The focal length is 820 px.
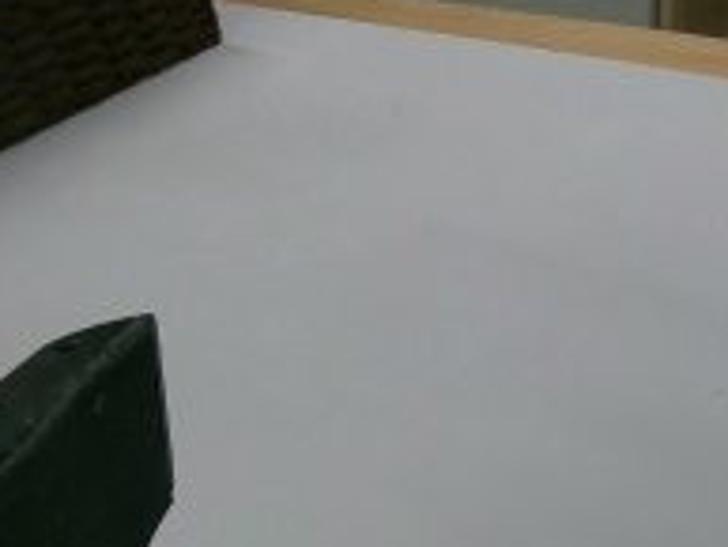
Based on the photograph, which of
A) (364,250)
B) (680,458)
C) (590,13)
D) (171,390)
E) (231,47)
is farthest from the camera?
(590,13)

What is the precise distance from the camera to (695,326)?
283 mm

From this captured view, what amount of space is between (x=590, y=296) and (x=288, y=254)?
0.135 m

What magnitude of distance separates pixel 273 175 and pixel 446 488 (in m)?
0.226

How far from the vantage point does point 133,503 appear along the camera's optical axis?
88mm

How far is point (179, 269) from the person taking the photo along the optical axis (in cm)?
37.6

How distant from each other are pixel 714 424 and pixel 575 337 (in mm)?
61

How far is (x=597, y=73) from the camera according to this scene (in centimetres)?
45.7

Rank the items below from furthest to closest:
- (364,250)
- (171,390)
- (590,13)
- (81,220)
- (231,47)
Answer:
(590,13), (231,47), (81,220), (364,250), (171,390)

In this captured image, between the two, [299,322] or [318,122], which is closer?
[299,322]

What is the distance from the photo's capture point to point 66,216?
0.432 metres

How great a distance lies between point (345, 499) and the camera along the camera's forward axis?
0.255m

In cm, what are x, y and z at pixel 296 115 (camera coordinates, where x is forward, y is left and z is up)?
(48.3, 3.8, 9.1)

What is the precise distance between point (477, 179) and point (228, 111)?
0.593 feet

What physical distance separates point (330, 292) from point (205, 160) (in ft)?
0.494

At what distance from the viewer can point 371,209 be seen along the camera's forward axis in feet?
1.270

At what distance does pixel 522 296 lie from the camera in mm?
317

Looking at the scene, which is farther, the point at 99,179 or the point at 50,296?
the point at 99,179

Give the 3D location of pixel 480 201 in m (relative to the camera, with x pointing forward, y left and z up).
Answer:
(0.376, -0.055, 0.033)

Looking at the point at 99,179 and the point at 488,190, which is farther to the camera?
the point at 99,179

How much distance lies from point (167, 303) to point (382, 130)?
0.160 metres

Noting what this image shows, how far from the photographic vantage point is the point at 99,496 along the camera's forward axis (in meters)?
0.081

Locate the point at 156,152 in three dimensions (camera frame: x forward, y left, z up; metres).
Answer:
(0.474, 0.114, 0.067)
